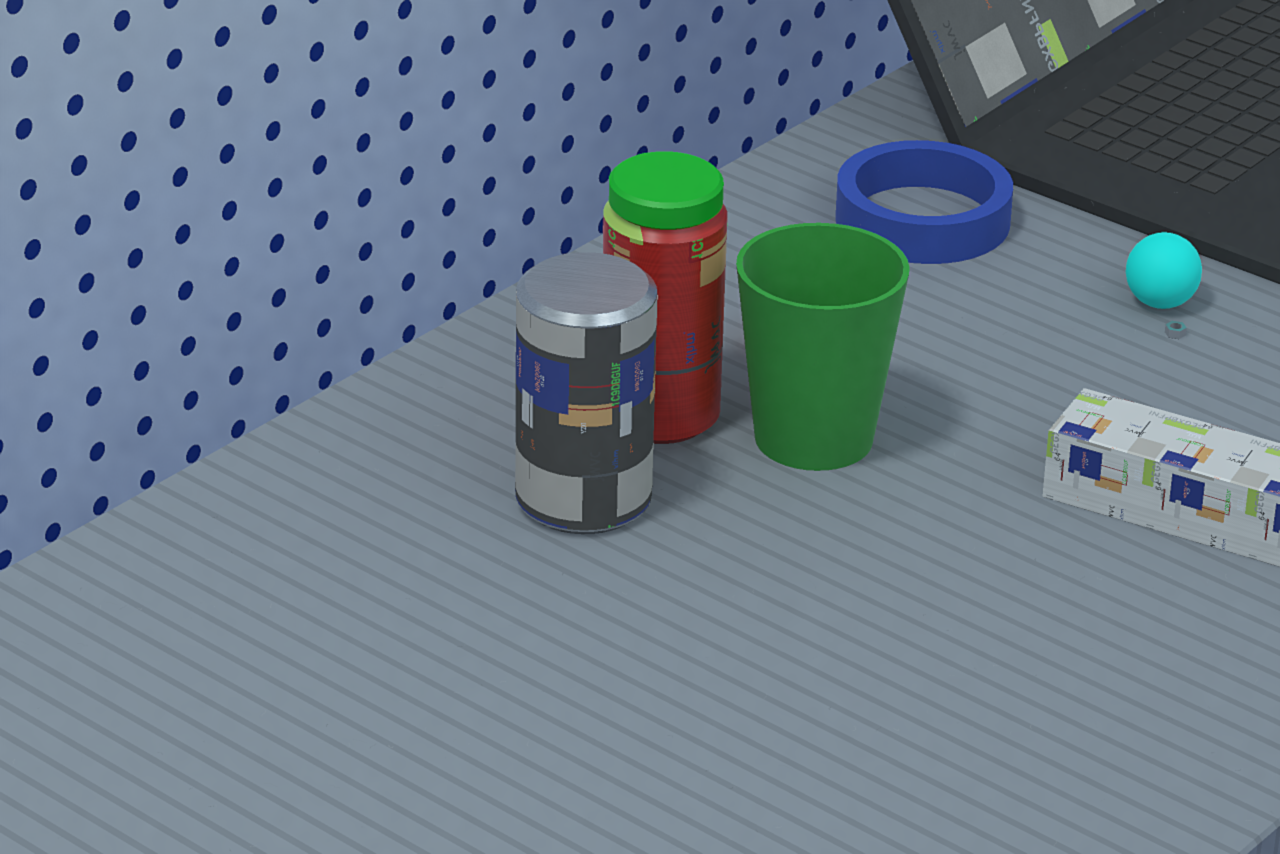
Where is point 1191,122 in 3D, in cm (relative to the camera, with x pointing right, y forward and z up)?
(31.2, 221.1, 17.2)

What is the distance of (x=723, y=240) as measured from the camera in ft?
6.208

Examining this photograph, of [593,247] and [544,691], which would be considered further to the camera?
[593,247]

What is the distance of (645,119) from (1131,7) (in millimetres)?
329

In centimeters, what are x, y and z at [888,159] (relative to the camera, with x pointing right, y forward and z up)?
(13.7, 215.3, 14.7)

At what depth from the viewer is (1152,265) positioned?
2036 mm

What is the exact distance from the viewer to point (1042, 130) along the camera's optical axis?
7.223ft

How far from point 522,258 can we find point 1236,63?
45.3cm

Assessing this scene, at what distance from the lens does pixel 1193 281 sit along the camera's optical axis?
204.1 centimetres

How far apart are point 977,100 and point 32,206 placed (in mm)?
532

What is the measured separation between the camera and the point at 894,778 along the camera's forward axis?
1.712 meters

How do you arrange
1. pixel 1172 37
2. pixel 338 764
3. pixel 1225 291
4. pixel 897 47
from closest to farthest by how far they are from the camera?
1. pixel 338 764
2. pixel 1225 291
3. pixel 1172 37
4. pixel 897 47

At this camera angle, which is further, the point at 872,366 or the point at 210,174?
the point at 210,174

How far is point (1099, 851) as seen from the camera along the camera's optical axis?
5.486 feet

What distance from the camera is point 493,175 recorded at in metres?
2.354

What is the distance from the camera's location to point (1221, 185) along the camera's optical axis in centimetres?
214.9

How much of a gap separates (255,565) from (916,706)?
322mm
